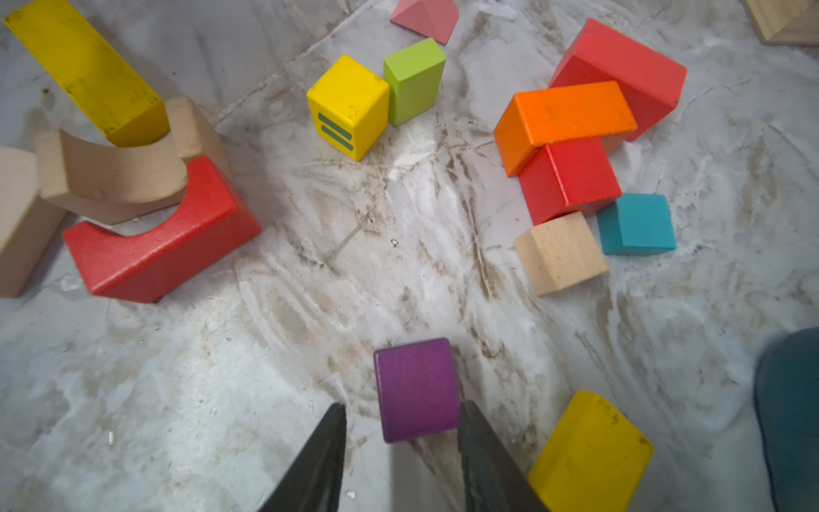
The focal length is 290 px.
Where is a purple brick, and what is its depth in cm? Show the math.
Position in the image: (416, 381)
Edges: (378, 397), (457, 383)
Apparent size = sqrt((457 - 378)^2 + (397 - 383)^2) = 80 px
Physical size: about 2.9 cm
Depth = focal length * physical size / apparent size = 290 * 2.9 / 80 = 10.5 cm
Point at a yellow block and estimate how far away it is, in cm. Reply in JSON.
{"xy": [593, 461], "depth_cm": 11.5}
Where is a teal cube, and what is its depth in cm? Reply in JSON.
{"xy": [635, 221], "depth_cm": 14.6}
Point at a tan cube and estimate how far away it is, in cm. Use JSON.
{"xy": [559, 249], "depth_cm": 13.3}
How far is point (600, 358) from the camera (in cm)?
14.1
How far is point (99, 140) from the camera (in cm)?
14.7
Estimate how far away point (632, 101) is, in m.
0.157
